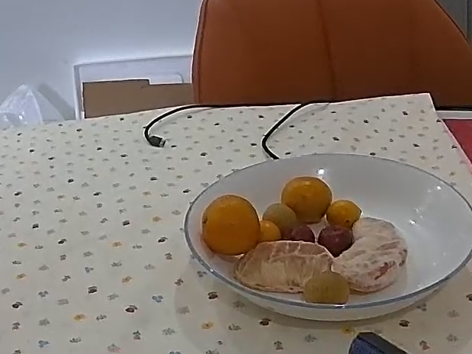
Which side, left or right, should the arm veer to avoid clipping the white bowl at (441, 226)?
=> left
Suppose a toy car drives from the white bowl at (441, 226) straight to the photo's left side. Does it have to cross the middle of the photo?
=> yes
